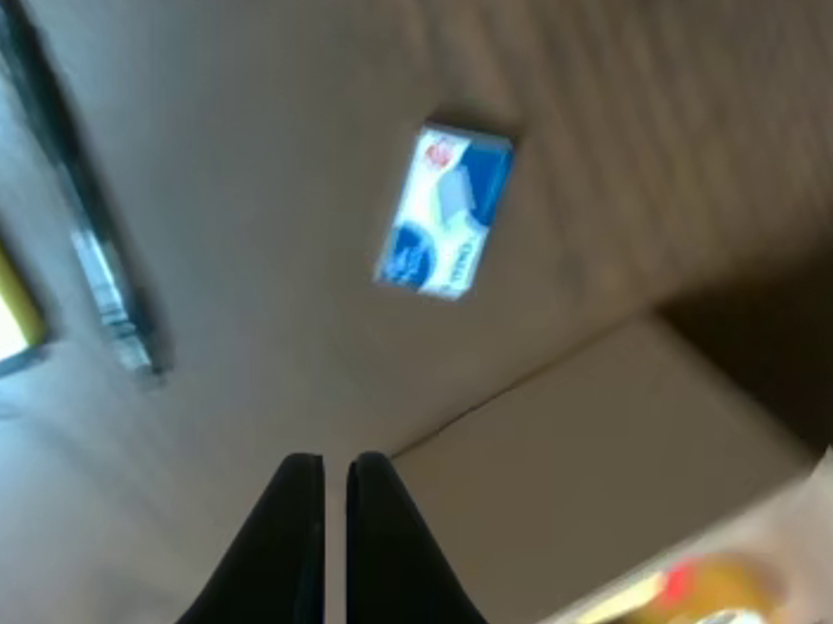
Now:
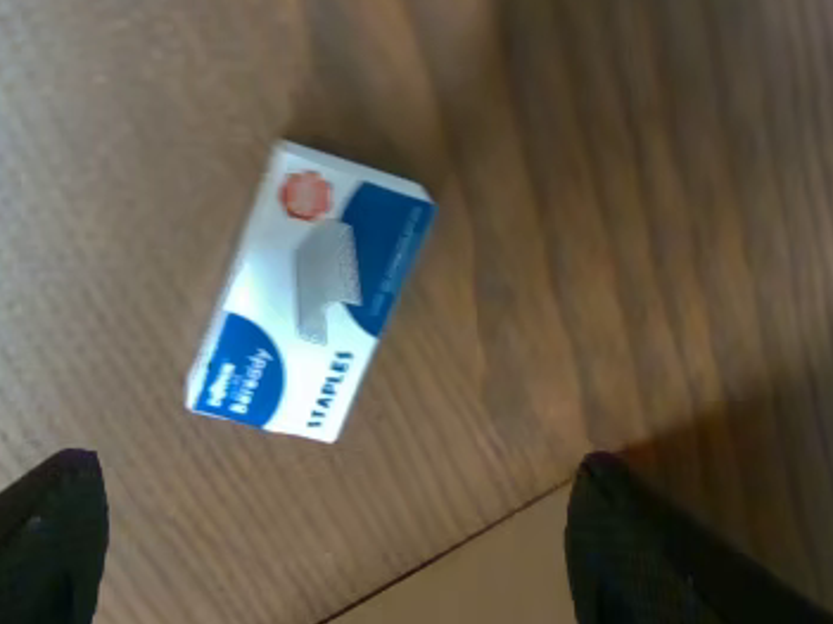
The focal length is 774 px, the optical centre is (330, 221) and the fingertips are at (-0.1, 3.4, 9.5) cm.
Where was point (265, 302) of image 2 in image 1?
[422, 214]
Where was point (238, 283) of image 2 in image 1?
[406, 205]
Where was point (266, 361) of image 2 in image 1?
[424, 248]
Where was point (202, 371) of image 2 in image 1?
[387, 257]
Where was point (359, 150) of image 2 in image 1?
[470, 124]
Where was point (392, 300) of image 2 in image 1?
[494, 207]
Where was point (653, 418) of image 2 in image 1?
[682, 277]
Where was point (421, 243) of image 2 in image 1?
[508, 175]
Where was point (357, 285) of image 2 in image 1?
[473, 201]
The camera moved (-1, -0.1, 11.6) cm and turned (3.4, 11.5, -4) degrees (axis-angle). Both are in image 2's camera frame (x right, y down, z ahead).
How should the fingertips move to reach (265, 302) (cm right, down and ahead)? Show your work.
Match in image 1: (422, 214)
Lens distortion: small
With the camera's turn undone = (422, 214) rotated by (-3.4, -11.5, 4) degrees = (265, 261)
Shift in y = 261 - 302 = -41 px
Pixels from centre = 261 - 221 = 40 px
Depth = (focal length * move down - pixels from centre * move ahead) / shift = (774 * (-0.1) - 40 * 11.6) / (-41) = (-77.4 - 464) / (-41) = -541.4 / (-41) = 13.2 cm
Right of the camera = (x - centre x) * depth / focal length = (265 - 330) * 13.2 / 774 = -1.1 cm
Down from the camera = (y - centre y) * depth / focal length = (302 - 221) * 13.2 / 774 = 1.4 cm
From the fingertips = (right, down, depth) - fingertips = (-1.1, 1.4, 13.2) - (-0.1, 3.4, 9.5) = (-1.0, -2.0, 3.7) cm
Would the fingertips close on that exact spot? no
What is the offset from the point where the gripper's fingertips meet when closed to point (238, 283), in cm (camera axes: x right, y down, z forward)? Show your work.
Match in image 1: (406, 205)
Lens distortion: small
With the camera's turn undone = (406, 205) rotated by (-3.4, -11.5, 4) degrees = (250, 251)
Shift in y = 251 - 283 = -32 px
Pixels from centre = 251 - 221 = 30 px
Depth = (focal length * move down - pixels from centre * move ahead) / shift = (774 * (-0.1) - 30 * 11.6) / (-32) = (-77.4 - 348) / (-32) = -425.4 / (-32) = 13.3 cm
Right of the camera = (x - centre x) * depth / focal length = (238 - 330) * 13.3 / 774 = -1.6 cm
Down from the camera = (y - centre y) * depth / focal length = (283 - 221) * 13.3 / 774 = 1.1 cm
From the fingertips = (right, down, depth) - fingertips = (-1.6, 1.1, 13.3) - (-0.1, 3.4, 9.5) = (-1.5, -2.3, 3.8) cm
Would the fingertips close on that exact spot? no
